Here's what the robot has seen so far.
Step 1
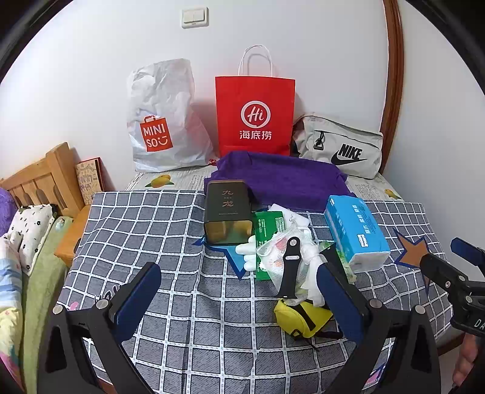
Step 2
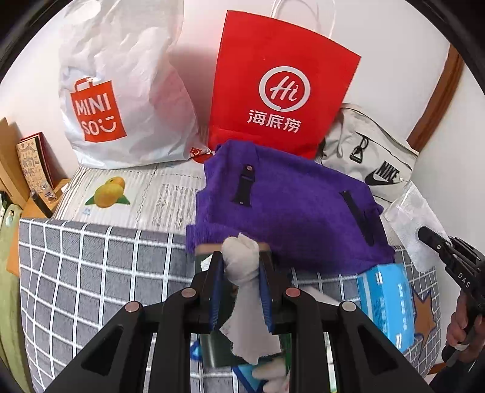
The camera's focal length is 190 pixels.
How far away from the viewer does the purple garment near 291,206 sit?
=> approximately 31.0 centimeters
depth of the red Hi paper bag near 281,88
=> approximately 24.8 centimeters
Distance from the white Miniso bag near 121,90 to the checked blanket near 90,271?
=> approximately 22.7 centimeters
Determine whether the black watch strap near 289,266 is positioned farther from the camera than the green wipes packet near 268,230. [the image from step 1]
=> no
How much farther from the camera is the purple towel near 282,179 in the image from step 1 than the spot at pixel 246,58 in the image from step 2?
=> 29.0 centimeters
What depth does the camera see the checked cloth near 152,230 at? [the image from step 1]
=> approximately 34.8 centimeters
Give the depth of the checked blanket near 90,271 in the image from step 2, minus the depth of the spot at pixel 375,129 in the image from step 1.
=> -44.4 centimeters
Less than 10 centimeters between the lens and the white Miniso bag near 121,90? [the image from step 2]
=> no
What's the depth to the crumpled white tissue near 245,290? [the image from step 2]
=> approximately 11.0 centimeters
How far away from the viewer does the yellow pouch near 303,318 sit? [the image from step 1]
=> approximately 19.7 centimeters
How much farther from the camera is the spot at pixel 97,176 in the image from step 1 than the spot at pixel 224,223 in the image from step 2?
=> 39.7 centimeters
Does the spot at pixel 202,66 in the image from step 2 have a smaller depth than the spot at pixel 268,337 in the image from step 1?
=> no
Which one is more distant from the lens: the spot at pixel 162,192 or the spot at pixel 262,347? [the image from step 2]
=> the spot at pixel 162,192
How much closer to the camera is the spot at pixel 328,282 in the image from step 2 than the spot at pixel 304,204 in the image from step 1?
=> 15.2 centimeters
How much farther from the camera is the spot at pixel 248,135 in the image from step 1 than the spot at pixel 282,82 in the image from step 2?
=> 29.1 centimeters
